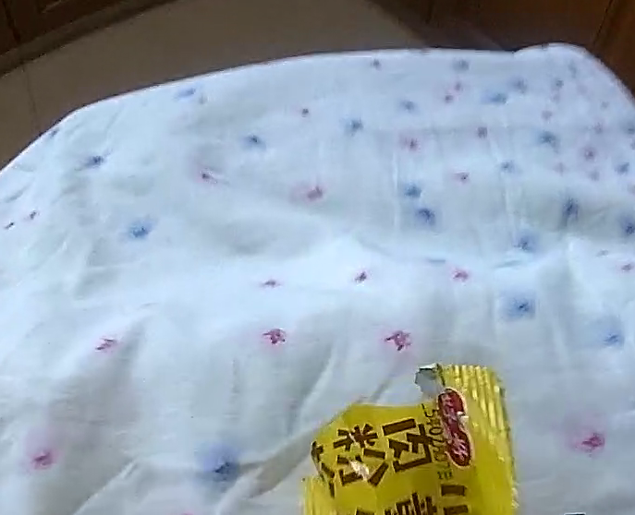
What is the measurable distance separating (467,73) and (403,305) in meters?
0.234

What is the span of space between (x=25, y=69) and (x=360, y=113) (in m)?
1.084

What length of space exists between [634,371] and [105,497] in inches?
6.91

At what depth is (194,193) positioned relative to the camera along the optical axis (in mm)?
285

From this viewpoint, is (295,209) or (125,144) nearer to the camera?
(295,209)

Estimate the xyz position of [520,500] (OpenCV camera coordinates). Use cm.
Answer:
(5.9, 7.0, 14.8)

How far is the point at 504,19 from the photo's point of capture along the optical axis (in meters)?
0.850

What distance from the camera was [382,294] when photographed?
0.187 metres

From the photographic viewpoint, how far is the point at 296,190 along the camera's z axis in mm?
289

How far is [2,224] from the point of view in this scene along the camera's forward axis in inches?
11.32

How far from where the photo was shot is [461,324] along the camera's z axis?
179 millimetres

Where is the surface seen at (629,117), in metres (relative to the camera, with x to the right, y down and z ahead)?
(0.207, -0.107, 0.345)

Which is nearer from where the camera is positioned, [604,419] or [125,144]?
[604,419]

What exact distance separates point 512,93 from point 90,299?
278 mm

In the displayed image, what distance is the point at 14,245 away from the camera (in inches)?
10.58

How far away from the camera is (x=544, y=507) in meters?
0.146

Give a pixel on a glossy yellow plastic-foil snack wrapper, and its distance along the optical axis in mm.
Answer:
(414,507), 110 mm

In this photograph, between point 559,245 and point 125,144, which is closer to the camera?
point 559,245
